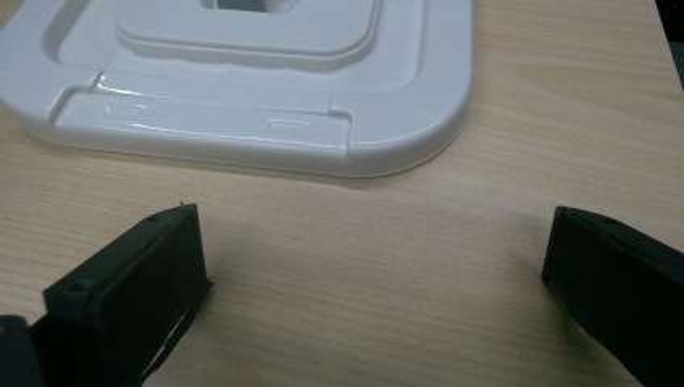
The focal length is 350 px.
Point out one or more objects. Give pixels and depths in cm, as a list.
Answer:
- white lid [242,89]: 11.6 cm

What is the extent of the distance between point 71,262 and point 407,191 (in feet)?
0.327

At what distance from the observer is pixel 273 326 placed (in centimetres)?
9.1

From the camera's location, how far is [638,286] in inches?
2.47

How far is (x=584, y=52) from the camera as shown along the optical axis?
137 mm

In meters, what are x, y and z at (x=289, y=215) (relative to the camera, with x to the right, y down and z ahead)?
(-0.016, 0.007, 0.105)

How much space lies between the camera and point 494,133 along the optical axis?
11.9 cm

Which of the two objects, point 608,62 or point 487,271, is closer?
point 487,271

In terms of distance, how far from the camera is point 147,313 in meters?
0.062

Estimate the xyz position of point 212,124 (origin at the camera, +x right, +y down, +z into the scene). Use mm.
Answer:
(-40, -21, 108)

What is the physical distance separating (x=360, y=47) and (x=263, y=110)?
0.042 metres

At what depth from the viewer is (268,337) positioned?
0.090 meters

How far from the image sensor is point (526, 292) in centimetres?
9.5

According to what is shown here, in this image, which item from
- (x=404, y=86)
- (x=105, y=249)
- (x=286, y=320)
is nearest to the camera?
(x=105, y=249)

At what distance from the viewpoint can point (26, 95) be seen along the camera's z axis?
11.1 centimetres

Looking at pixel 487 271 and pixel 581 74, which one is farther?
pixel 581 74

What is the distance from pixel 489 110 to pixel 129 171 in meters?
0.123

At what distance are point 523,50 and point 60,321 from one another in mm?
160
